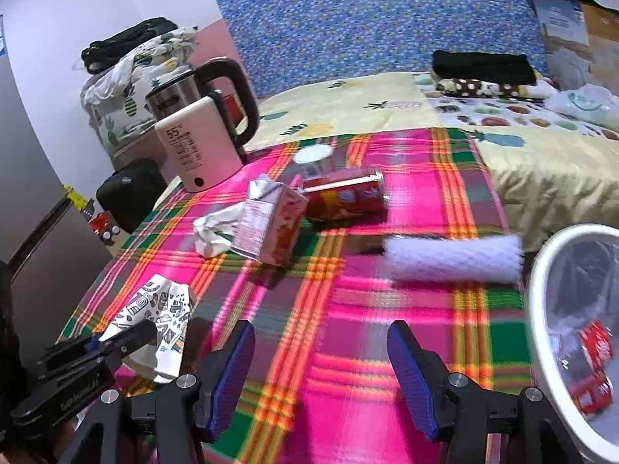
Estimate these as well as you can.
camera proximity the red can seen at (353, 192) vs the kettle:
The red can.
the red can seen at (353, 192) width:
5cm.
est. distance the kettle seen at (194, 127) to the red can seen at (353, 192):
32cm.
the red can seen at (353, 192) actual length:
8cm.
